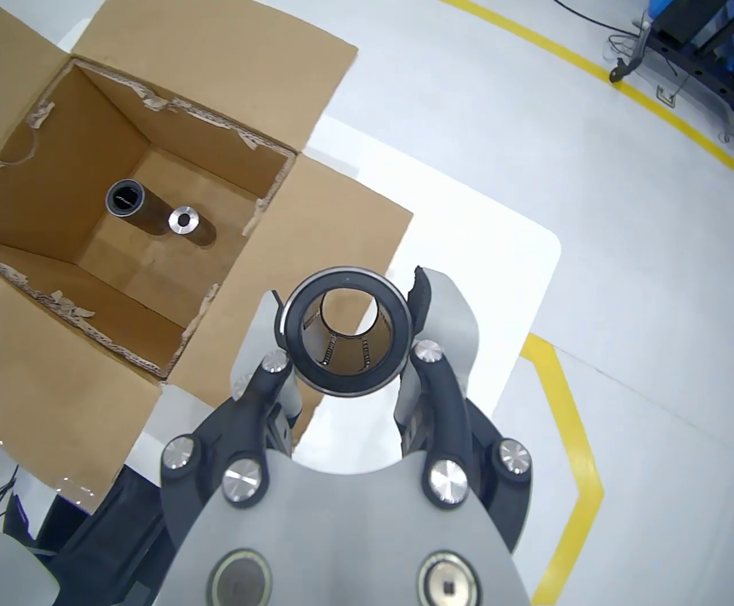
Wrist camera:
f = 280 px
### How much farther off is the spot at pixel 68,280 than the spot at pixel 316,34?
Depth difference is 5.3 centimetres.

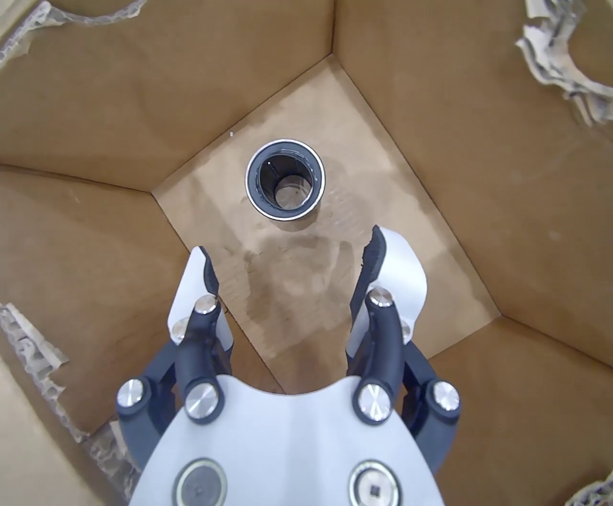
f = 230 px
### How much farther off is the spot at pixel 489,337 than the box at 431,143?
Depth difference is 3.2 centimetres.

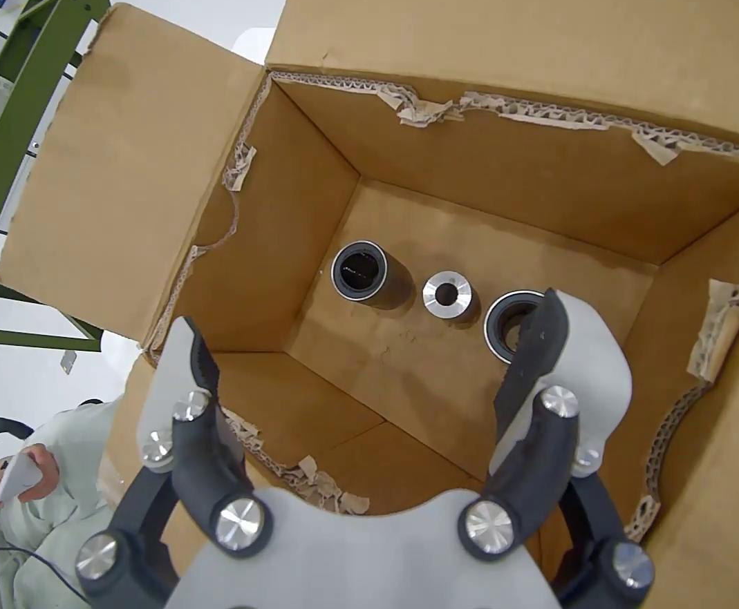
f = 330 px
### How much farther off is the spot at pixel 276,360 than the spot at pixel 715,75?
Depth difference is 22.8 centimetres.

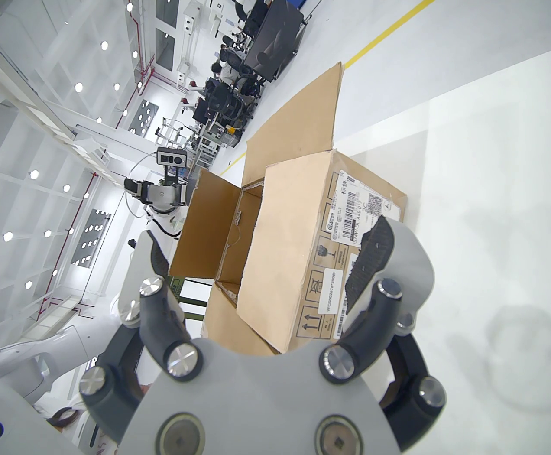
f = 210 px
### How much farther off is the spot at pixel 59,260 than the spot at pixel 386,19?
Depth difference is 355.9 centimetres.

